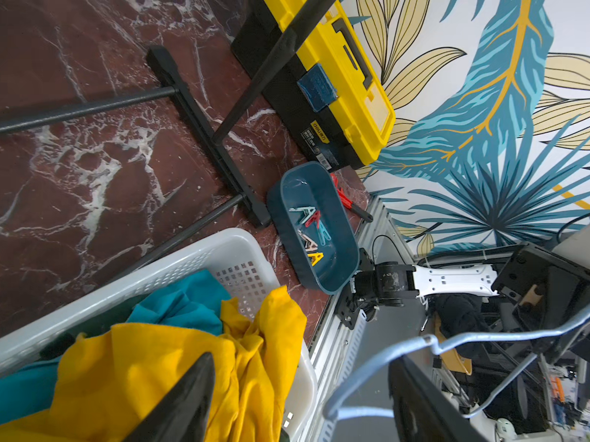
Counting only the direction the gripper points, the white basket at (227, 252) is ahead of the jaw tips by 22.2 cm.
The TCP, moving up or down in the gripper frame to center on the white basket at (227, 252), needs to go 10.2 cm down.
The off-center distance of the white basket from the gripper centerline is 10.2 cm left.
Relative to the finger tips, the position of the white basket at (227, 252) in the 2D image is higher.
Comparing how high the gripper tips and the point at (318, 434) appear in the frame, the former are higher.
